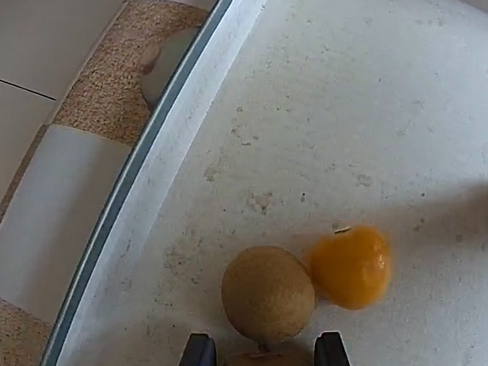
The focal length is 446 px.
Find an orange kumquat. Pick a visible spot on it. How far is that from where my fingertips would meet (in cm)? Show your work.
Where the fingertips would meet: pixel (264, 347), depth ≈ 13.1 cm
Orange kumquat: pixel (352, 267), depth ≈ 11.6 cm
Ahead = object depth - fingertip depth = 11.6 - 13.1 = -1.5 cm
Right of the fingertips ≈ 2.3 cm
Down from the fingertips ≈ -2.5 cm
Distance = √(ahead² + right² + down²) = √((-1.5)² + 2.3² + (-2.5)²) = 3.7 cm
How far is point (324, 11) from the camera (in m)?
0.16
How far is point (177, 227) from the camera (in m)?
0.14
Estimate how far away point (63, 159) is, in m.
0.15
